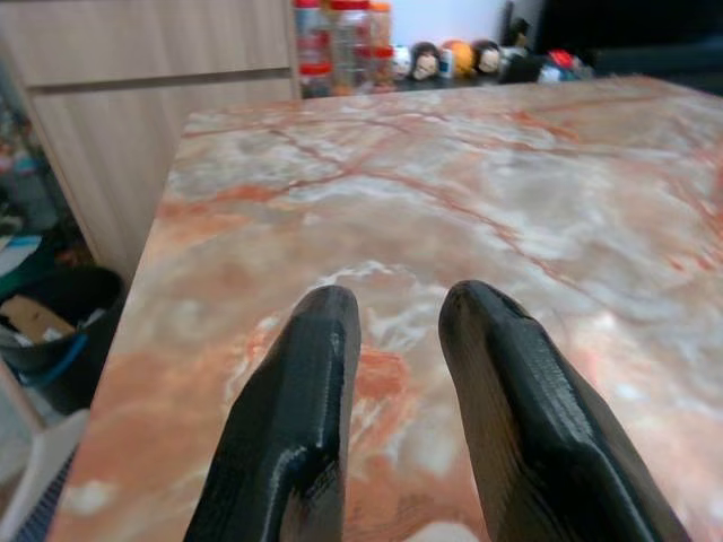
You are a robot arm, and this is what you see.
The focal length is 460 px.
Tell me if point (147, 288) is nearer to the camera than 19 inches. Yes or no?
Yes.
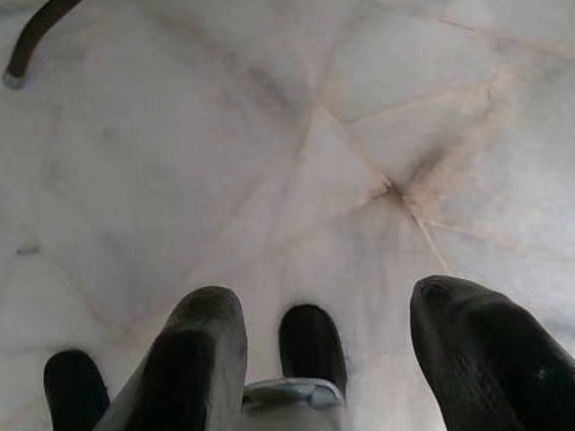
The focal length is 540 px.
Tell me if point (423, 291) is nearer to the camera than 2.6 inches. Yes or no?
No.
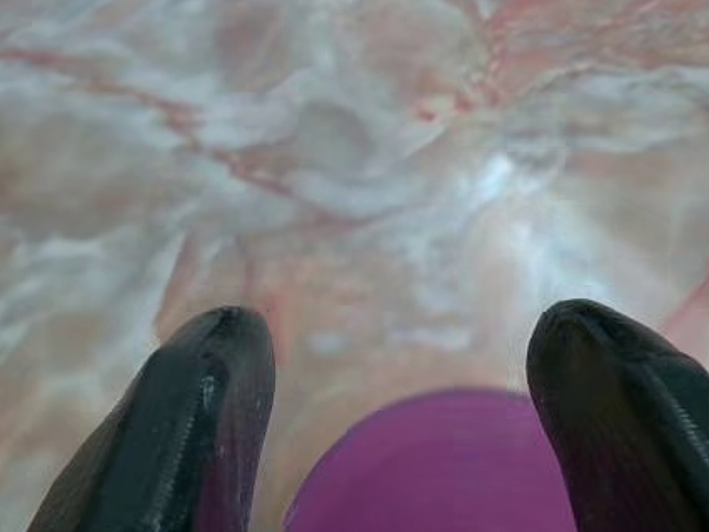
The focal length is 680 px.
Tell me if point (558, 419) is nearer to the camera than 2 inches. Yes or no?
No.
